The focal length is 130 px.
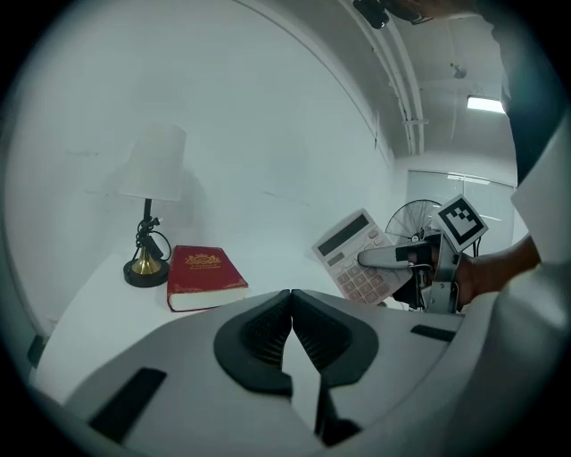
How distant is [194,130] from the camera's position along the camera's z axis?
0.337m

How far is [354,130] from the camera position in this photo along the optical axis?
3.065ft

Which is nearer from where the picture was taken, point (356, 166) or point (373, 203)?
point (356, 166)

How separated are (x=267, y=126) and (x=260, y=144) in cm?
9.1

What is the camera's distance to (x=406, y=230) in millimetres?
1129

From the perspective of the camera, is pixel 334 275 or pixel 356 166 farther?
pixel 356 166

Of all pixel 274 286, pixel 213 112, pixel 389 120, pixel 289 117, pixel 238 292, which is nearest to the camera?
pixel 238 292

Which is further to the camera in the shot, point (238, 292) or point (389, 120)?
point (389, 120)

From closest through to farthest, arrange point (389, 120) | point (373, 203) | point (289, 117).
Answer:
point (289, 117) < point (373, 203) < point (389, 120)

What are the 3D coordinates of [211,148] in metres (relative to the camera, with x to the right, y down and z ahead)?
(-0.262, -0.269, 0.390)

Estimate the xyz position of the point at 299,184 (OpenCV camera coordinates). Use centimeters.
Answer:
(5.8, -21.8, 67.3)

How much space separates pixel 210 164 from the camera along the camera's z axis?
40.0cm

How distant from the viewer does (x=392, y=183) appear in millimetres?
2013

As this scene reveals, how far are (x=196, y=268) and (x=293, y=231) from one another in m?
0.492

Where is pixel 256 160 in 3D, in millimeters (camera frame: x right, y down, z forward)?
(-127, -268, 503)

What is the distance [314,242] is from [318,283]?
1.266 feet

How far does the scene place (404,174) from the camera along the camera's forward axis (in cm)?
191.1

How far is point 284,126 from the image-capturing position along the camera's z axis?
1.779 feet

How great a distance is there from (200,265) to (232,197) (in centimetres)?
26.7

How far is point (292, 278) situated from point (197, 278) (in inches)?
23.77

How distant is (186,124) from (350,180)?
1.077 m

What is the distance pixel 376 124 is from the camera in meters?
1.251

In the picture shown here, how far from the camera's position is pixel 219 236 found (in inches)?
18.74
